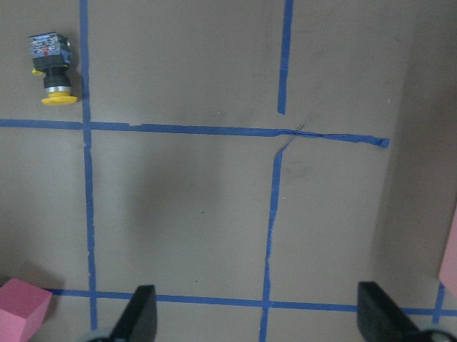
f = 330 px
The pink cube @ (x=24, y=302): nearer than 32 cm to the end effector's fingertips? Return a boolean. Answer: false
